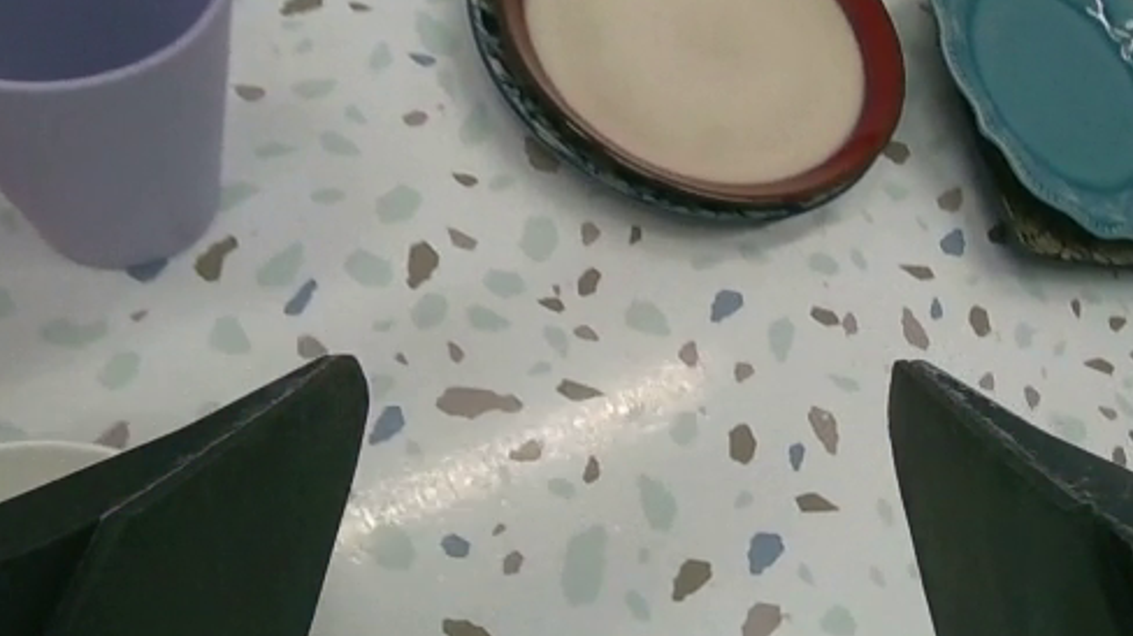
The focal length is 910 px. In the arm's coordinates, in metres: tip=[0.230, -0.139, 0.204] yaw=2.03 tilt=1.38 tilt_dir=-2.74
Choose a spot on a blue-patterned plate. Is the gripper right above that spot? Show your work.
Blue-patterned plate: at (491, 12)
Where the gripper would land: (469, 572)
Gap right in the image: about -0.020 m, ignoring height (the point only appears right of the landing spot because of the viewpoint)
Gap up in the image: about 0.222 m
Image right, in the arm's axes = (cos(yaw), sin(yaw)) = (cos(2.03), sin(2.03)) = (-0.443, 0.896)
Image up, in the arm's axes = (-sin(yaw), cos(yaw)) = (-0.896, -0.443)
Move = gap right * image right + gap up * image up = -0.020 * (-0.443, 0.896) + 0.222 * (-0.896, -0.443) = (-0.190, -0.116) m
New position = tip + move = (0.230, -0.139) + (-0.190, -0.116) = (0.040, -0.255) m
Distance to move = sqrt((-0.190)^2 + (-0.116)^2) = 0.223 m
Lined up (within 0.02 m)? 0.223 >= 0.02, so no
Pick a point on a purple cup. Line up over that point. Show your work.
Purple cup: at (68, 35)
Where the gripper would land: (469, 572)
Gap right in the image: about -0.151 m
Gap up in the image: about 0.143 m
Image right, in the arm's axes = (cos(yaw), sin(yaw)) = (cos(2.03), sin(2.03)) = (-0.443, 0.896)
Image up, in the arm's axes = (-sin(yaw), cos(yaw)) = (-0.896, -0.443)
Move = gap right * image right + gap up * image up = -0.151 * (-0.443, 0.896) + 0.143 * (-0.896, -0.443) = (-0.061, -0.199) m
New position = tip + move = (0.230, -0.139) + (-0.061, -0.199) = (0.169, -0.338) m
Distance to move = sqrt((-0.061)^2 + (-0.199)^2) = 0.208 m
Lined up before moving (within 0.02 m)? 0.208 >= 0.02, so no
